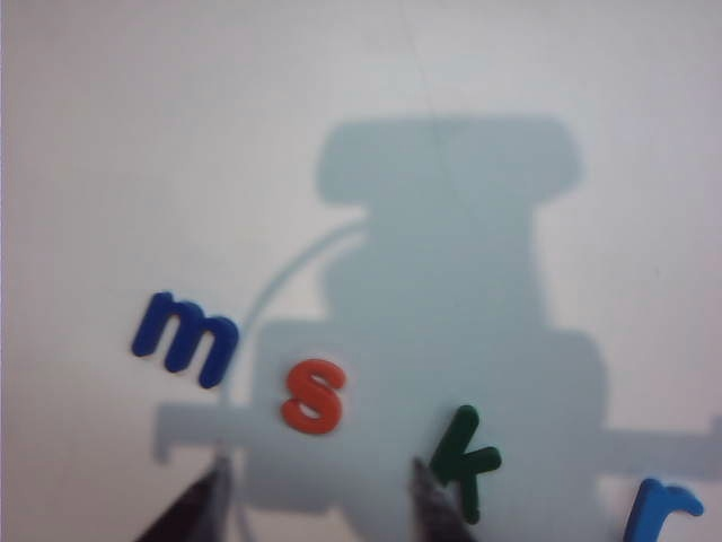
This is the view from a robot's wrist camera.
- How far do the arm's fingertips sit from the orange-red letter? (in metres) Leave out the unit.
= 0.074
